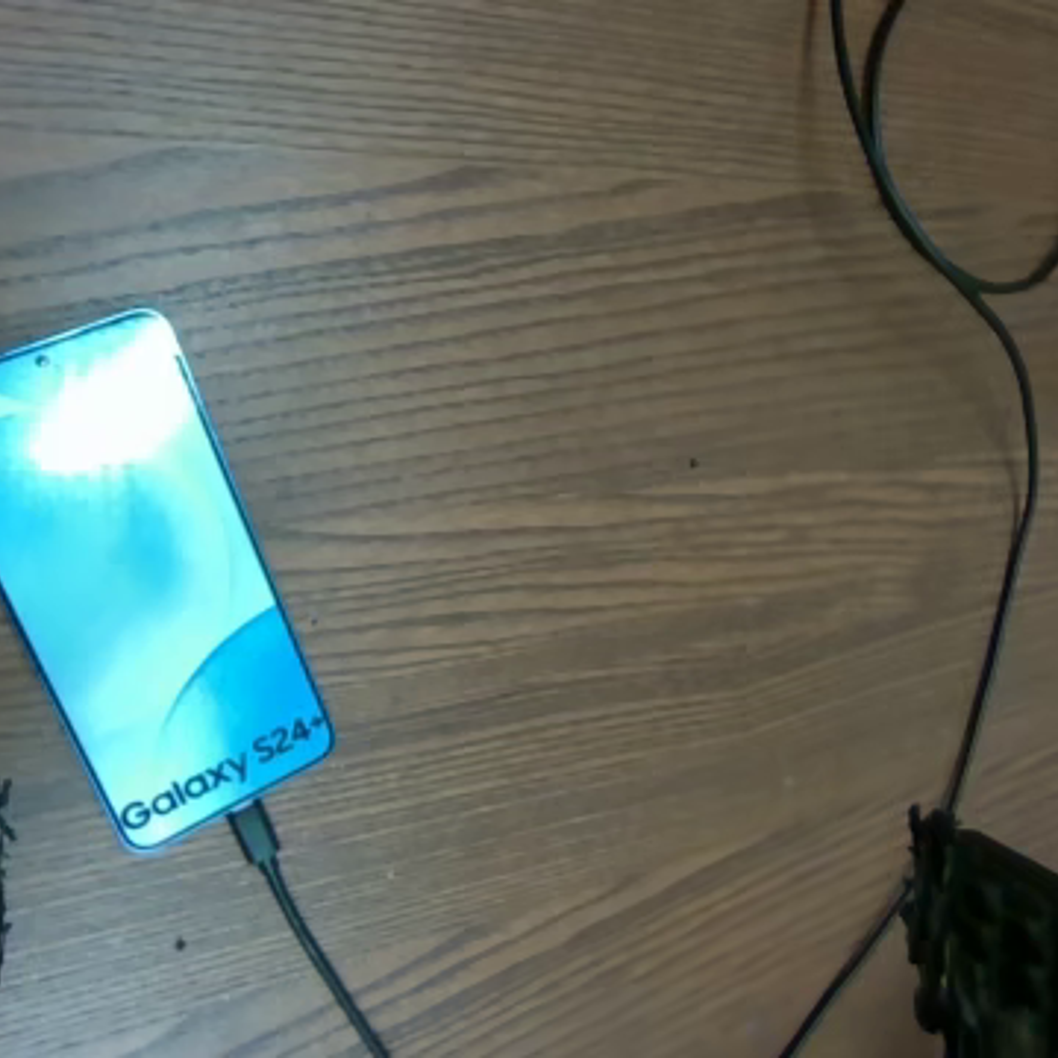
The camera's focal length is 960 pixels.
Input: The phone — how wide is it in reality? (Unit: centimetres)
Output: roughly 7.4 cm
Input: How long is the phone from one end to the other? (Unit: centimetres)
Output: roughly 15.5 cm
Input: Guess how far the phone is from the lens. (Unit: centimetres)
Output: roughly 27.9 cm
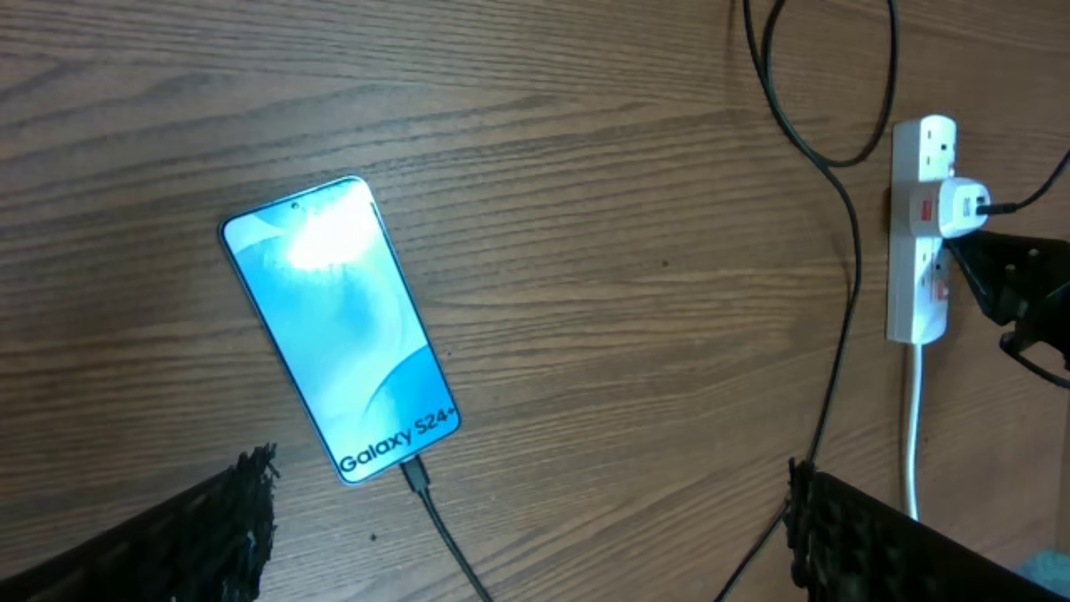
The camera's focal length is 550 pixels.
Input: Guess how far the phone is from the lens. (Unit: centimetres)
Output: roughly 27.9 cm
